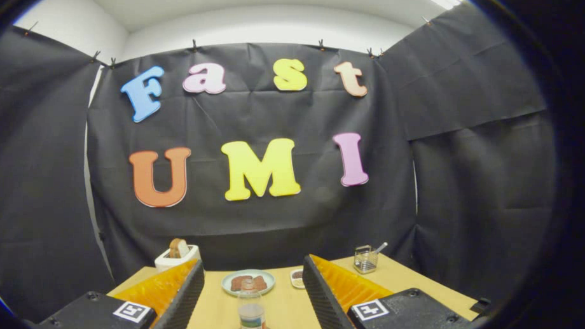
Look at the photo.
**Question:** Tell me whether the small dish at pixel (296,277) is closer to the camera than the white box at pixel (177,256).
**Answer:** No.

